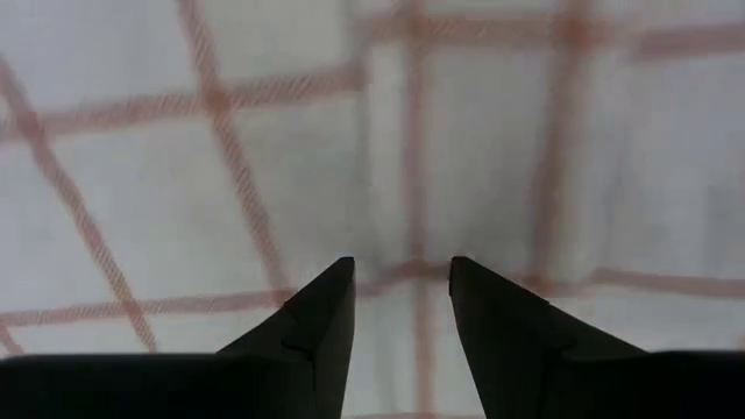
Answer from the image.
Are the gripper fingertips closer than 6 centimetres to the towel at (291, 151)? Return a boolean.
true
